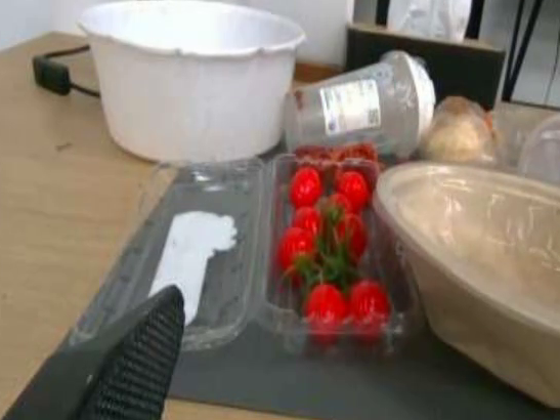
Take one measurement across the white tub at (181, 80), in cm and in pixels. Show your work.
Physical size ≈ 17.7 cm
Opposite edges: (99, 80), (291, 80)
Apparent size = 291 − 99 = 192 px
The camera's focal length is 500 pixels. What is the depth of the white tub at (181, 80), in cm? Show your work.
Distance from the camera = focal length × physical size ÷ apparent size = 500 × 17.7 ÷ 192 = 46.1 cm
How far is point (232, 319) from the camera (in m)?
0.283
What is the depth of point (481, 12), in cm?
265.3
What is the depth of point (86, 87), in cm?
58.2
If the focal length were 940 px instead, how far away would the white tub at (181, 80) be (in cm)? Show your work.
Distance from the camera = focal length × physical size ÷ apparent size = 940 × 17.7 ÷ 192 = 86.7 cm
